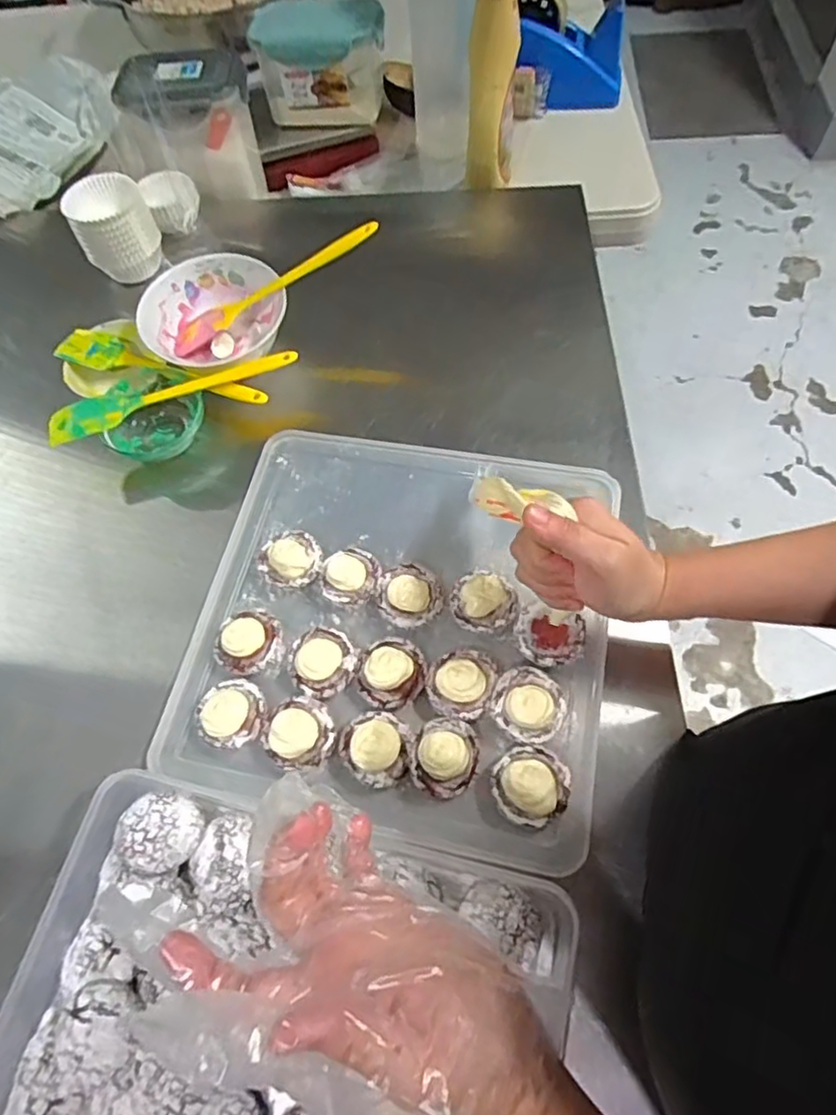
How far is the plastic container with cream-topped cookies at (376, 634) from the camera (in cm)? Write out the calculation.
Endpoints: (155, 726), (591, 830)
True span ≈ 33.4 cm
Span in the image = sqrt((591 - 155)^2 + (830 - 726)^2) = 448 px
Focal length ≈ 640 px
Depth = focal length * true span / span in the image = 640 * 33.4 / 448 = 47.7 cm
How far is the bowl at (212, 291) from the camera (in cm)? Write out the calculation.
Endpoints: (135, 311), (286, 310)
True span ≈ 13.7 cm
Span in the image = sqrt((286 - 135)^2 + (311 - 310)^2) = 151 px
Depth = focal length * true span / span in the image = 640 * 13.7 / 151 = 58.1 cm
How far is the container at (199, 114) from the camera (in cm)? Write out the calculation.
Endpoints: (111, 137), (256, 138)
True span ≈ 15.5 cm
Span in the image = sqrt((256 - 111)^2 + (138 - 137)^2) = 145 px
Depth = focal length * true span / span in the image = 640 * 15.5 / 145 = 68.4 cm
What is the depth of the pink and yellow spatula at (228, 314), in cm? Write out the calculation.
Endpoints: (174, 347), (379, 224)
True span ≈ 21.1 cm
Span in the image = sqrt((379 - 174)^2 + (347 - 224)^2) = 239 px
Depth = focal length * true span / span in the image = 640 * 21.1 / 239 = 56.5 cm
